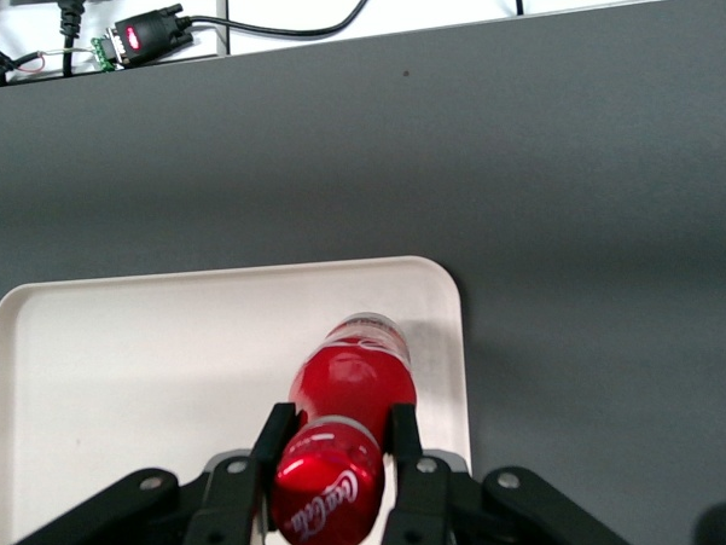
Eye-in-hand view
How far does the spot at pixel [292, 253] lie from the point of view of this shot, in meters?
0.357 m

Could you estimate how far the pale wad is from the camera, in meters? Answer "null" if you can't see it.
null

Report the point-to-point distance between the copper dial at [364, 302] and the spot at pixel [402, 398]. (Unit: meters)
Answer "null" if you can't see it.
null

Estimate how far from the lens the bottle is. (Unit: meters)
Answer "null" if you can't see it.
0.150 m

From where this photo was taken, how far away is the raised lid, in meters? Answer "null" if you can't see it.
null

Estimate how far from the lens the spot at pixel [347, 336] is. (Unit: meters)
0.190 m

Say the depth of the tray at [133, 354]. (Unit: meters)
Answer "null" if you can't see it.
0.371 m

